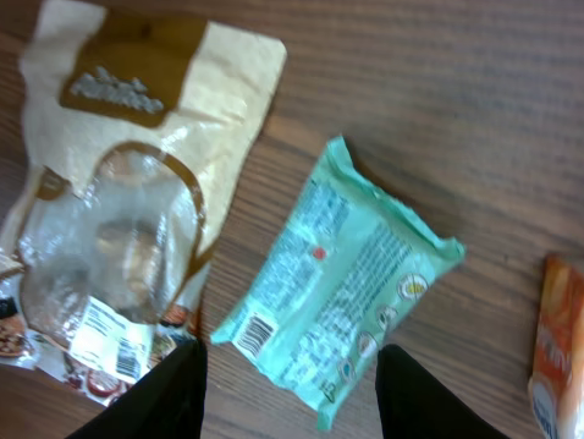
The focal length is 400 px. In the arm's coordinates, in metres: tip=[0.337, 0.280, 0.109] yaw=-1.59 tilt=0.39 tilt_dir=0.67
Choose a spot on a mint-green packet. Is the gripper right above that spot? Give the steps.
Mint-green packet: at (359, 257)
Where the gripper would land: (345, 271)
Error right in the image ≈ 0.007 m
Error up in the image ≈ 0.007 m
Image right, in the arm's axes = (cos(yaw), sin(yaw)) = (cos(-1.59), sin(-1.59)) = (-0.019, -1.000)
Image up, in the arm's axes = (-sin(yaw), cos(yaw)) = (1.000, -0.019)
Move = error right × image right + error up × image up = 0.007 × (-0.019, -1.000) + 0.007 × (1.000, -0.019) = (0.007, -0.007) m
New position = tip + move = (0.337, 0.280) + (0.007, -0.007) = (0.344, 0.273) m
Length of the move = √(0.007² + (-0.007)²) = 0.010 m
Lined up (within 0.02 m)? 0.010 < 0.02, so yes
